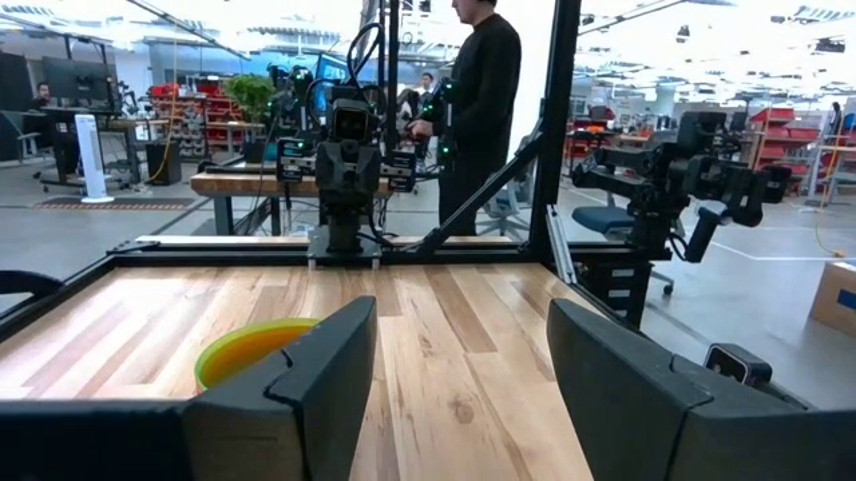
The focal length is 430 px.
For a straight-on approach to the yellow bowl at pixel (238, 349), shift the end effector 6.1 in to the left and 5.1 in down.
Along the tool axis, the yellow bowl at pixel (238, 349) sits beyond the tool tip by 7.1 in.
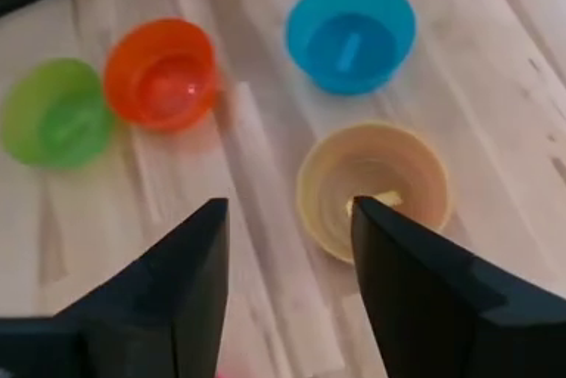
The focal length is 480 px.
Along the tool axis, the orange bowl at pixel (161, 73) sits beyond the tool tip by 16.3 in.
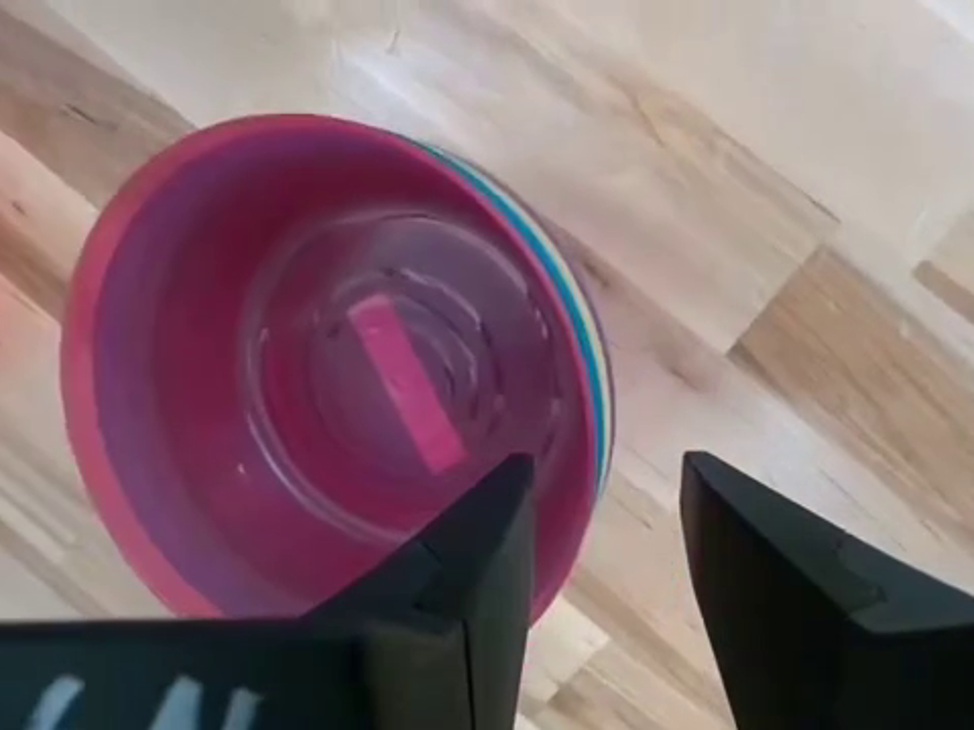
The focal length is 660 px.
Along the tool axis, the pink bowl at pixel (322, 354) sits beyond the tool tip by 2.8 in.
